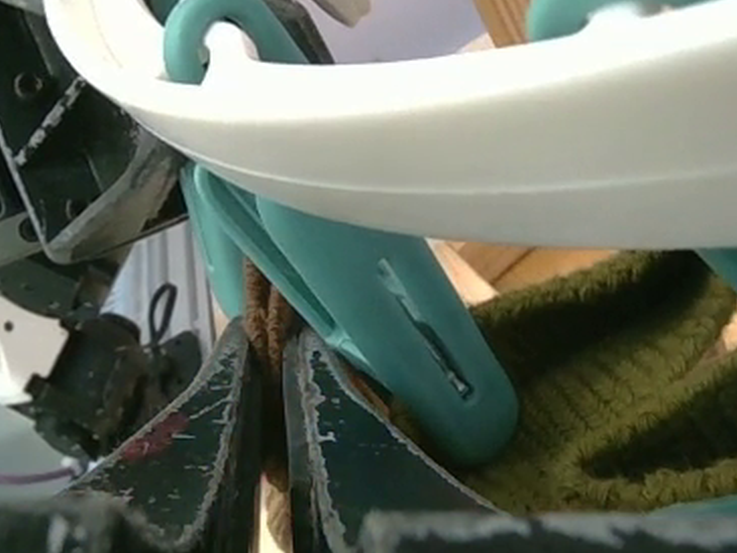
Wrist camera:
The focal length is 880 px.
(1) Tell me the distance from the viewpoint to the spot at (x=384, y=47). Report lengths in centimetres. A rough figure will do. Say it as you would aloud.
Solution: Seventy-nine centimetres
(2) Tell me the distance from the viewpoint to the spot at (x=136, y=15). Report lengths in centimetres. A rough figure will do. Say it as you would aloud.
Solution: Twelve centimetres
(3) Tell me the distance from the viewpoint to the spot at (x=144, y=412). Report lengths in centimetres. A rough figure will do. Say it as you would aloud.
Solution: Sixty-two centimetres
